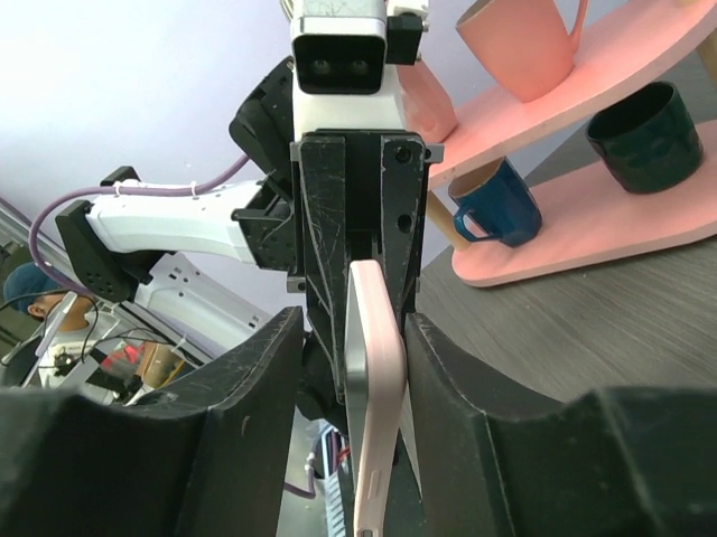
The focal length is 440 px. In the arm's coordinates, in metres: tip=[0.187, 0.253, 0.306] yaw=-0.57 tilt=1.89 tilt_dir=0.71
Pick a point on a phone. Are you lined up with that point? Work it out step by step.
Phone: at (376, 374)
Where the gripper would land if lowered straight down: (356, 325)
Offset right in the picture ≈ 0.003 m
Offset up in the picture ≈ -0.021 m
Picture right, in the arm's axes = (cos(yaw), sin(yaw)) = (cos(-0.57), sin(-0.57)) = (0.842, -0.540)
Picture up, in the arm's axes = (-sin(yaw), cos(yaw)) = (0.540, 0.842)
Move = offset right · picture right + offset up · picture up = 0.003 · (0.842, -0.540) + (-0.021) · (0.540, 0.842) = (-0.009, -0.019) m
Goal = tip + move = (0.187, 0.253) + (-0.009, -0.019) = (0.178, 0.234) m
Length of the move = √((-0.009)² + (-0.019)²) = 0.021 m
Lined up (within 0.02 m)? 0.021 ≥ 0.02, so no
